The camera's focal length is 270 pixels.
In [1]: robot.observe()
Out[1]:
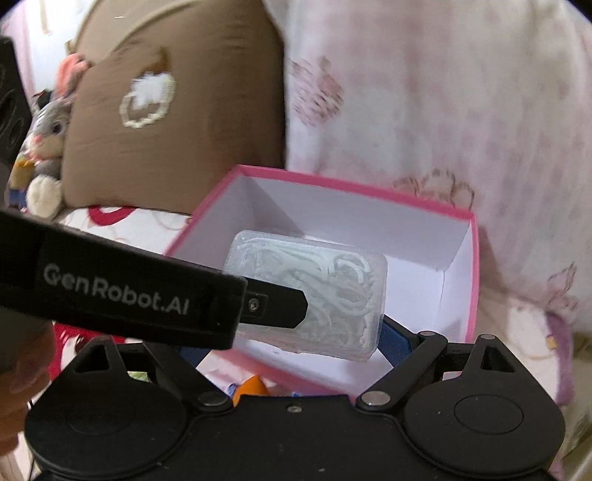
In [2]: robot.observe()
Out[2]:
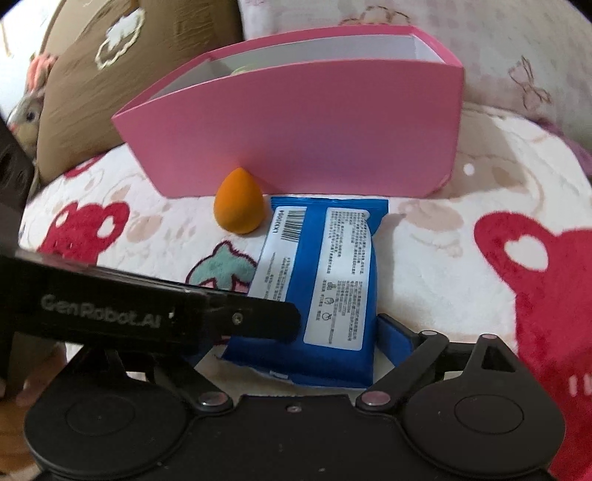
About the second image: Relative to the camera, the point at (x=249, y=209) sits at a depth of 0.199 m.
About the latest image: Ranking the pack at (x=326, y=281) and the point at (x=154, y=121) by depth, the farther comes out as the point at (x=154, y=121).
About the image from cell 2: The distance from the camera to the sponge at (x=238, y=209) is 0.197 m.
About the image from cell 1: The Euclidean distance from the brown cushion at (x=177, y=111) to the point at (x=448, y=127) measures 0.338 m.
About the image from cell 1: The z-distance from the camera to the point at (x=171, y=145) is 0.354 m.
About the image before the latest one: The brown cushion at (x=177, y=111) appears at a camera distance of 0.319 m.
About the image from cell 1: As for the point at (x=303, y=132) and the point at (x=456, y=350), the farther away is the point at (x=303, y=132).
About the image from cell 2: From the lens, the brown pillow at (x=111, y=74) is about 0.330 m away.
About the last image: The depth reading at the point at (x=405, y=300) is 0.152 m.
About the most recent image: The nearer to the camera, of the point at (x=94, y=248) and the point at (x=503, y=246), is the point at (x=503, y=246).
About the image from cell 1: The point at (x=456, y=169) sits 0.246 m from the camera.
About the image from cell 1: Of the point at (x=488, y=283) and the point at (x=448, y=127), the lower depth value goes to the point at (x=448, y=127).
